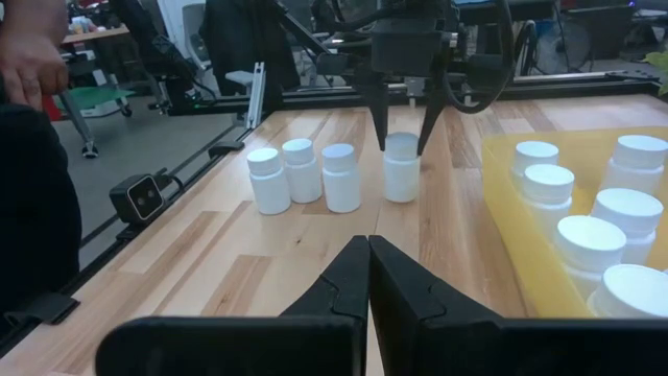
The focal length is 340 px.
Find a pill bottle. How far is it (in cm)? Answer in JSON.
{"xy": [303, 168], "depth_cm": 39.0}
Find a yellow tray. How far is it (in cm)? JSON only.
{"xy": [586, 146], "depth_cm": 34.9}
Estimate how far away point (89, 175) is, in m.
2.526
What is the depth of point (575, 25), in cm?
283.8
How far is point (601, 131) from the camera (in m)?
0.345
